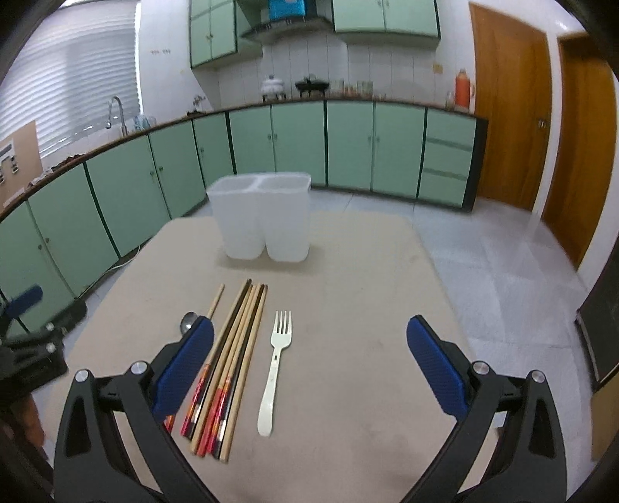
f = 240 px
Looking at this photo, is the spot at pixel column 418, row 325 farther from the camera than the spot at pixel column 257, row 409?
No
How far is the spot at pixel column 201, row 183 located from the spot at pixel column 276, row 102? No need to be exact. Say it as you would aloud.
Three feet
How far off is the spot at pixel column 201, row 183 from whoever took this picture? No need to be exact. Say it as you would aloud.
Six feet
